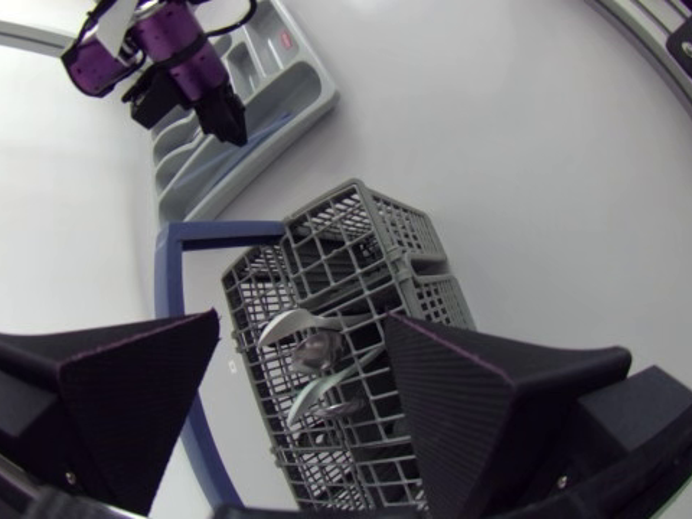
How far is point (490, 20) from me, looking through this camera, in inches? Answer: It's roughly 9 in from the lens.
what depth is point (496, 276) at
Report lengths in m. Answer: Depth: 0.25 m.
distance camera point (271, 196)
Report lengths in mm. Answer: About 396 mm from the camera.
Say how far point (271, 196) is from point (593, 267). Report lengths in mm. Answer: Around 358 mm.
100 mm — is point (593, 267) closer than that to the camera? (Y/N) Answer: N
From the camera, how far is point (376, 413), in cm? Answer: Somewhere near 17 cm.
